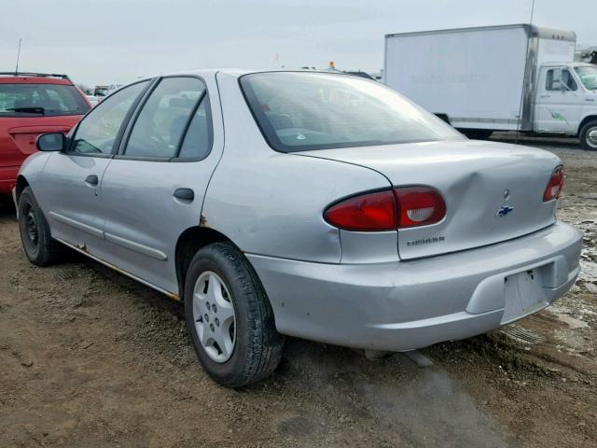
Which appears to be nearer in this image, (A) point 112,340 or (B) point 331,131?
(B) point 331,131

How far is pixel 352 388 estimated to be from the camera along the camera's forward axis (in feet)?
9.31

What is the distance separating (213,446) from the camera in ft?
8.03

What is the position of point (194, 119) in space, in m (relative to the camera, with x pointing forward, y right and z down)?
(3.12, -0.54, -0.55)

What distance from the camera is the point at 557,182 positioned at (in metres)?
2.90

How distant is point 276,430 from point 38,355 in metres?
1.52

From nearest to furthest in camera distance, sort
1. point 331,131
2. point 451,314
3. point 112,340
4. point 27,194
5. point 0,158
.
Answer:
point 451,314
point 331,131
point 112,340
point 27,194
point 0,158

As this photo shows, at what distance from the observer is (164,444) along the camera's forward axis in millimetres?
2467

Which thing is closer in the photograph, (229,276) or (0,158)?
(229,276)

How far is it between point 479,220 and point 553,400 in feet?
3.14

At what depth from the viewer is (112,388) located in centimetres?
291

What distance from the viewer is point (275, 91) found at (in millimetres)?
2996

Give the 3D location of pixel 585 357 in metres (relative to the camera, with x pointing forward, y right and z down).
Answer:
(3.12, 1.49, 0.69)

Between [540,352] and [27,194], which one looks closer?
[540,352]

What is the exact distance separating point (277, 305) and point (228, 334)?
429 mm

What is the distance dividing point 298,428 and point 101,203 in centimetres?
190

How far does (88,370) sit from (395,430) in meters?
1.61

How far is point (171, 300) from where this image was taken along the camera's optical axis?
4055 mm

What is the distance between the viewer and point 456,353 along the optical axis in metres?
3.14

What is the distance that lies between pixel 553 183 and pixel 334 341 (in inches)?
53.3

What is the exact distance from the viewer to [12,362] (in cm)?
319

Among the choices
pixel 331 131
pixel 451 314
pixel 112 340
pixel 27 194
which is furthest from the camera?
pixel 27 194

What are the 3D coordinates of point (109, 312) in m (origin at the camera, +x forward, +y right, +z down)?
(3.88, -1.22, 0.57)
